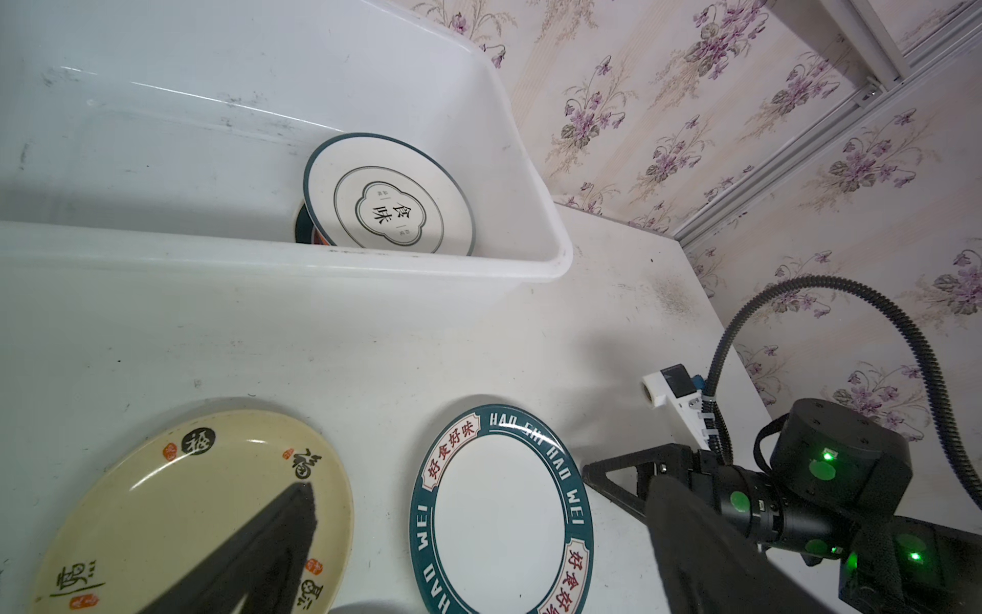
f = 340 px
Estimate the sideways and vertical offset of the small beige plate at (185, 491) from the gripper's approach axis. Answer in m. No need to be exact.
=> Left 0.19 m; down 0.11 m
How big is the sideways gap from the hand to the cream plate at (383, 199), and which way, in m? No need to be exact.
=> Left 0.11 m
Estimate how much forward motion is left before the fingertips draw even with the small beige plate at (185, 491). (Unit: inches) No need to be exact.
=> Roughly 3 in
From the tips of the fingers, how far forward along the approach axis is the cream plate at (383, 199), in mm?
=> Roughly 313 mm
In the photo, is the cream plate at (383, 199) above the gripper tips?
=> Yes
